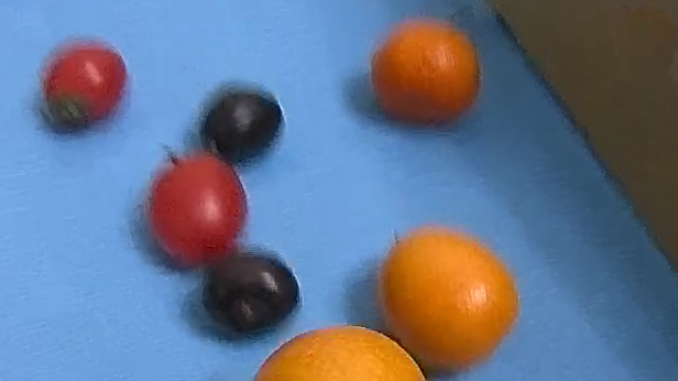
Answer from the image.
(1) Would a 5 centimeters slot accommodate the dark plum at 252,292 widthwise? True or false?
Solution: True.
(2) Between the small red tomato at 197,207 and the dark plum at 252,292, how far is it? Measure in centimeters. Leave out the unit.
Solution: 3.4
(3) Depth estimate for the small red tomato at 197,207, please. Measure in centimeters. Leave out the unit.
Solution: 24.1
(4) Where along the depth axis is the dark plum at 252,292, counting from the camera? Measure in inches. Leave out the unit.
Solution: 8.8
